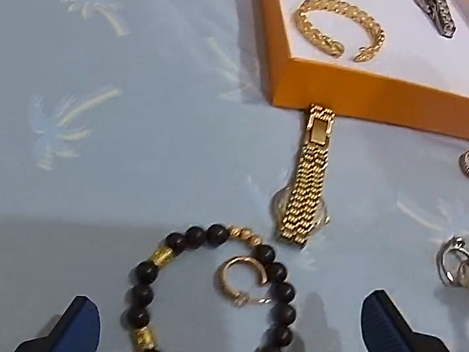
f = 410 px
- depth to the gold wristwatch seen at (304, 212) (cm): 16.3
